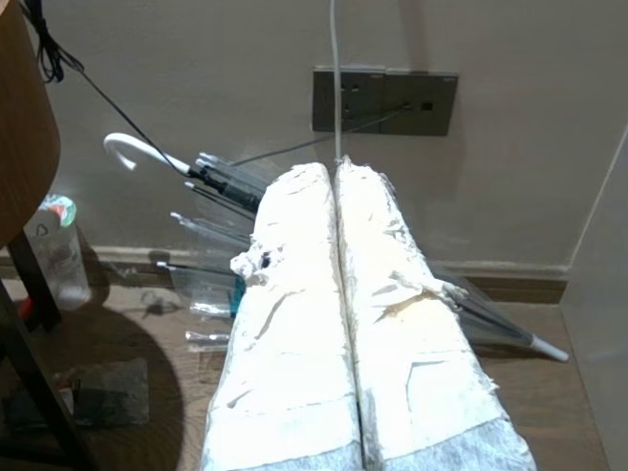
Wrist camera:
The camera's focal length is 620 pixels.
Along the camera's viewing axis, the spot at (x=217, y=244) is 834 millimeters out.
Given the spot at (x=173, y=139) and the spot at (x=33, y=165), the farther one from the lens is the spot at (x=173, y=139).
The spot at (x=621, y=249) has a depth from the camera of 823 millimeters.
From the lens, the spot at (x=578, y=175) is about 865 millimeters away.
